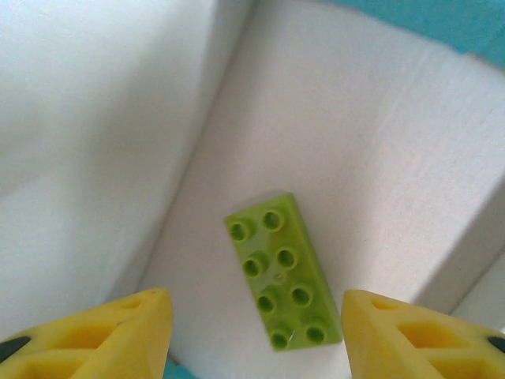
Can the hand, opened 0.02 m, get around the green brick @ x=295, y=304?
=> no
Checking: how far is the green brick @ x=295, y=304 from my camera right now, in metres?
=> 0.127 m
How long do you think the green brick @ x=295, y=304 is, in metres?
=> 0.062 m
